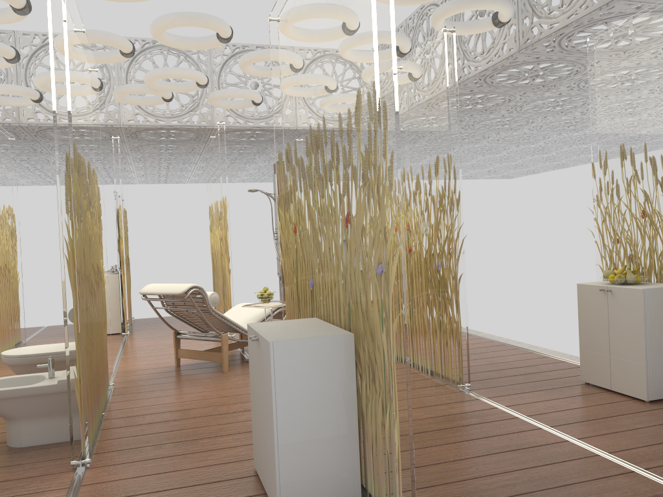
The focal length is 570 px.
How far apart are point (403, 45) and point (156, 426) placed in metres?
4.13

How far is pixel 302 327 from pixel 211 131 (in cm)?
631

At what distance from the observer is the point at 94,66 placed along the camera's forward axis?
4439mm

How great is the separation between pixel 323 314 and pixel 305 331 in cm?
36

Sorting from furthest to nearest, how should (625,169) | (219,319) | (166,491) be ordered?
1. (219,319)
2. (625,169)
3. (166,491)

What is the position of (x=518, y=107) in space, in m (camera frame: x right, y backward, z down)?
(2.51, -7.73, -1.90)

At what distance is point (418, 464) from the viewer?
2.82 meters

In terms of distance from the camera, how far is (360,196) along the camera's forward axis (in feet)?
7.44

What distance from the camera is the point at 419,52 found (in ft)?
14.7

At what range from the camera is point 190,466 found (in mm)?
2932

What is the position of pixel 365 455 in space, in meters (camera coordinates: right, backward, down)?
(0.14, -2.36, 0.85)

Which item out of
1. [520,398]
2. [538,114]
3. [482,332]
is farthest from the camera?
[538,114]

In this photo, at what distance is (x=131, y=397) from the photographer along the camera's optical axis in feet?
14.3

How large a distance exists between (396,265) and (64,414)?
245cm

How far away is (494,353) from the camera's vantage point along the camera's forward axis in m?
5.37

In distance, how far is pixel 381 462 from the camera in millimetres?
2193

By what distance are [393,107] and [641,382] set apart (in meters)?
2.71

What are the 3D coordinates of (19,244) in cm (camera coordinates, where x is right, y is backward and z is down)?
(-392, -720, -4)

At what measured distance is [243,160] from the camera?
1140 cm

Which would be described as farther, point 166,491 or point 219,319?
point 219,319

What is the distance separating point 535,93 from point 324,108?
513cm

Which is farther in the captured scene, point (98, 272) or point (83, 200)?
point (98, 272)

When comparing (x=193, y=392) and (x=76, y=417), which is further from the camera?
(x=193, y=392)
